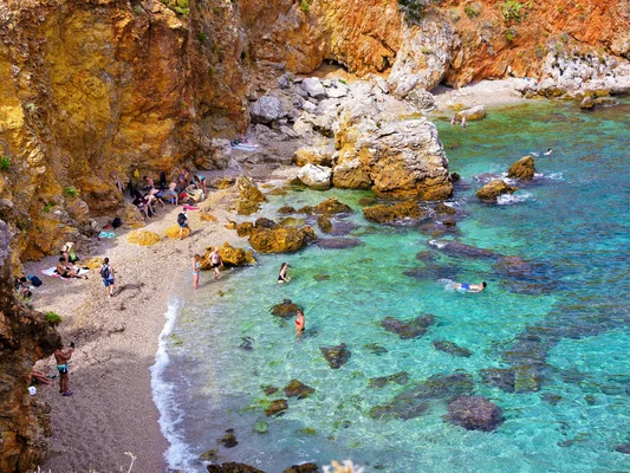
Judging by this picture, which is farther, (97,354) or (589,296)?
(589,296)

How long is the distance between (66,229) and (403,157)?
18.3 m

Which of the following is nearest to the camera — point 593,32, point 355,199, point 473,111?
point 355,199

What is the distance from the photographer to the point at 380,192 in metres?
33.6

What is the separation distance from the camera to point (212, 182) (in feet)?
113

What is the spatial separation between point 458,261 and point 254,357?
10.5 meters

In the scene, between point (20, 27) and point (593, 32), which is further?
point (593, 32)

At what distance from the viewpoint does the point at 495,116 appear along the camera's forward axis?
52.1 meters

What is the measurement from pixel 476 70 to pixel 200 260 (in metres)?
45.4

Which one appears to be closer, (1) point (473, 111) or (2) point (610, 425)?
(2) point (610, 425)

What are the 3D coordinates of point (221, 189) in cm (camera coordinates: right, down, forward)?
(-547, -274, 3383)

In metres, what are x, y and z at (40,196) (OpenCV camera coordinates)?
(-11.36, -1.64, 23.97)

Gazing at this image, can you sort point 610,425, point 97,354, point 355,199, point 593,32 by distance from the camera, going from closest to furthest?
point 610,425, point 97,354, point 355,199, point 593,32

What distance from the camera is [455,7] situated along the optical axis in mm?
60397

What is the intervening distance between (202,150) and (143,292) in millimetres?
15872

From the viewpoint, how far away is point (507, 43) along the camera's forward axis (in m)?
60.6

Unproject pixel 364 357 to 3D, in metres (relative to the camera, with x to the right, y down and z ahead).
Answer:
(1.59, 3.87, 18.39)

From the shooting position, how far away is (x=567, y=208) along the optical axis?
99.9ft

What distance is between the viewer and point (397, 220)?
2945 cm

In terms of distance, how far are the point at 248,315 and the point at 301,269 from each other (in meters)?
4.18

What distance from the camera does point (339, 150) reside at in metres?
36.5

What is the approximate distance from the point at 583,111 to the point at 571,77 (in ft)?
34.5

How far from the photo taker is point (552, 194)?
32.8 metres
